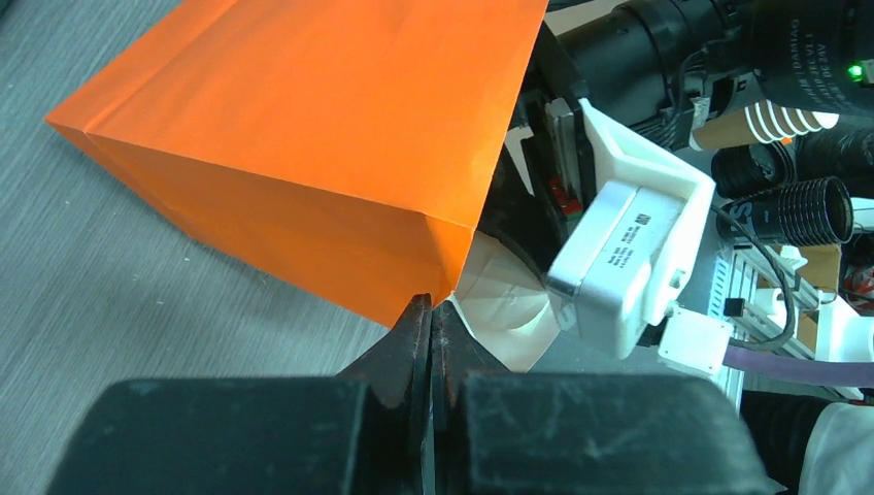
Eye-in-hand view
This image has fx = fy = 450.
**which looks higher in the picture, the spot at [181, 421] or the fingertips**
The fingertips are higher in the picture.

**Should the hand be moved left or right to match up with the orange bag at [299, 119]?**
Going by the photo, left.

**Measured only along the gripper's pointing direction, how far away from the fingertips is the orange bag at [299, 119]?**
Estimated 4.7 cm.

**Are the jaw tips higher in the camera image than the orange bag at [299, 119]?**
No.

